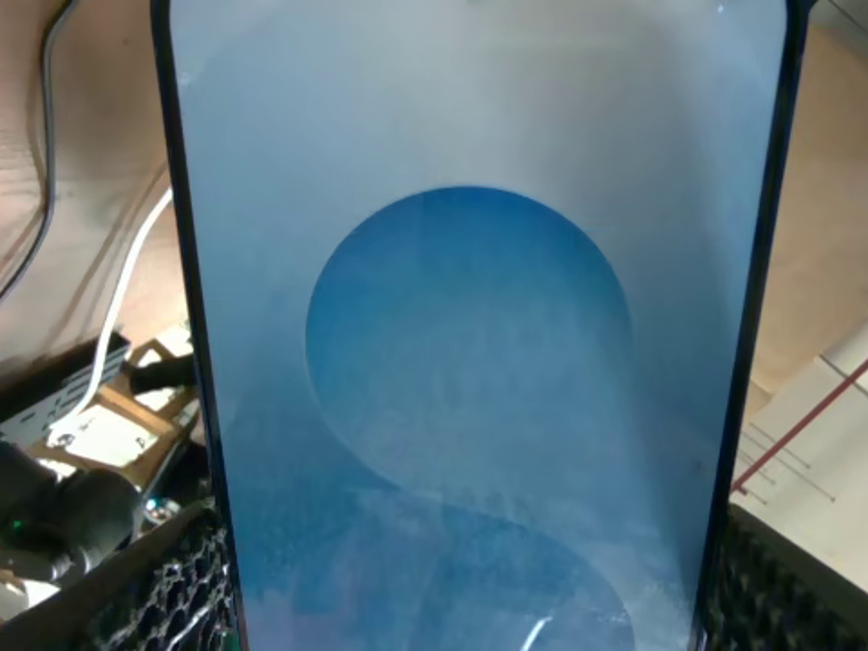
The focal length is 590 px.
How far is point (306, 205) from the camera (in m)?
0.074
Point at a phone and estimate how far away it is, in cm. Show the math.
Position in the image: (476, 170)
Opposite edges: (194, 325), (754, 325)
Span in pixels = 754 − 194 = 560 px
Real span ≈ 7.5 cm
Distance = focal length × real span / span in pixels = 590 × 7.5 / 560 = 7.9 cm
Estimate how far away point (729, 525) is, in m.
0.084
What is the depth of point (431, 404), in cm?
8.2
